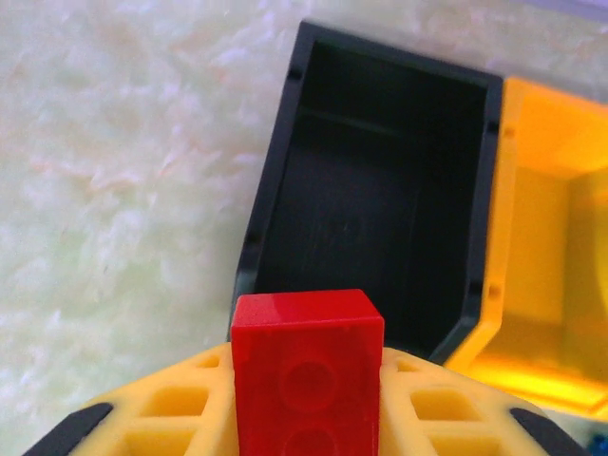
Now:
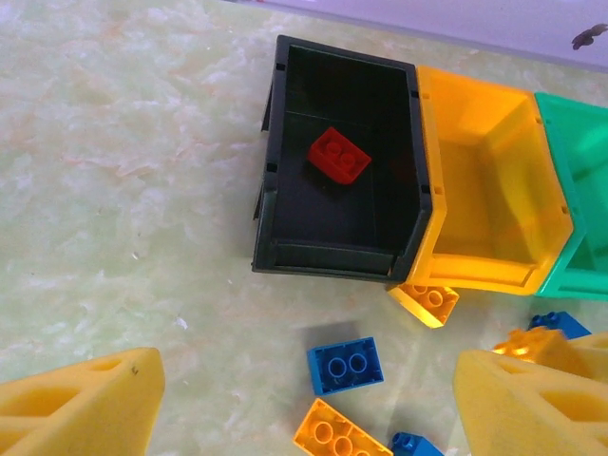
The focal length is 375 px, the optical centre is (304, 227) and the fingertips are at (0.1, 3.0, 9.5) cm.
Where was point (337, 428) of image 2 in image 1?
out of view
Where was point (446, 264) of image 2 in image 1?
[488, 374]
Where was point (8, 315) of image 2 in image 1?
out of view
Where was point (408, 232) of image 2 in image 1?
[439, 333]
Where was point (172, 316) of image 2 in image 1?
[131, 376]
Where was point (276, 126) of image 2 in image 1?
[274, 168]
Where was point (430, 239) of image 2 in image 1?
[469, 350]
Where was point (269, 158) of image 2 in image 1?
[254, 221]
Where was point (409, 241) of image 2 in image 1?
[439, 347]
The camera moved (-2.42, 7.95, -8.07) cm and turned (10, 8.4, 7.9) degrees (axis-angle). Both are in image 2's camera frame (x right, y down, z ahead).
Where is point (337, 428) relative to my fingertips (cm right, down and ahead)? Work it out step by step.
In image 1: out of view, so can't triangulate
Estimated depth ≈ 25.2 cm
Right of the camera ≈ 2.3 cm
Down from the camera ≈ 13.7 cm
Offset = (right, down, depth) − fingertips = (2.3, 13.7, 25.2) − (0.1, 3.0, 9.5) = (2.2, 10.7, 15.7) cm
Is that point where the fingertips would close? no
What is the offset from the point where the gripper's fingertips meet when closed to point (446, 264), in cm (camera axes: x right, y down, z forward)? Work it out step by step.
In image 1: (488, 374)
Lens distortion: small
Without the rotation = (488, 374) rotated by (-10, -8.4, -7.9) degrees = (458, 419)
Parallax in y = 419 − 264 = 155 px
Pixels from centre = 419 − 227 = 192 px
Depth = (focal length × move down − pixels from centre × move ahead) ÷ parallax = (375 × 7.95 − 192 × (-8.07)) ÷ 155 = (2981.25 − (-1549.44)) ÷ 155 = 4530.69 ÷ 155 = 29.2 cm
Right of the camera = (x − centre x) × depth ÷ focal length = (446 − 304) × 29.2 ÷ 375 = 11.1 cm
Down from the camera = (y − centre y) × depth ÷ focal length = (264 − 227) × 29.2 ÷ 375 = 2.9 cm
Offset = (right, down, depth) − fingertips = (11.1, 2.9, 29.2) − (0.1, 3.0, 9.5) = (11.0, -0.1, 19.7) cm
Is that point where the fingertips would close? no
